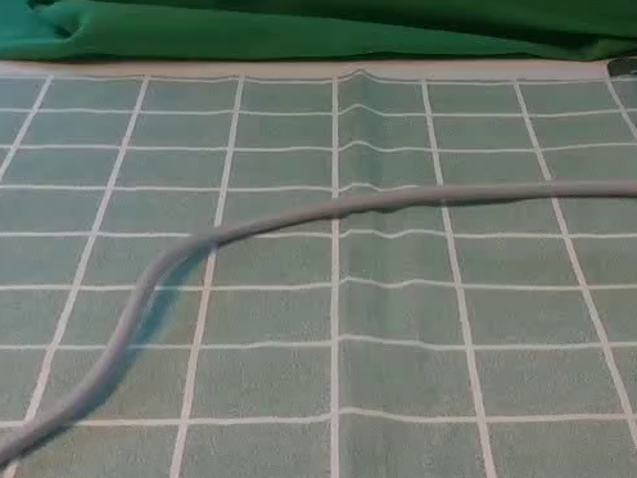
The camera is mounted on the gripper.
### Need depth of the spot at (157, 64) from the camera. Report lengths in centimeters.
62.1

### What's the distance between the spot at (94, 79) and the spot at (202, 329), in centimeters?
23.7

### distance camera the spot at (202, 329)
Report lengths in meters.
0.410

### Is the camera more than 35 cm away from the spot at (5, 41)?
Yes

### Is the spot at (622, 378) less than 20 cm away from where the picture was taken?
No

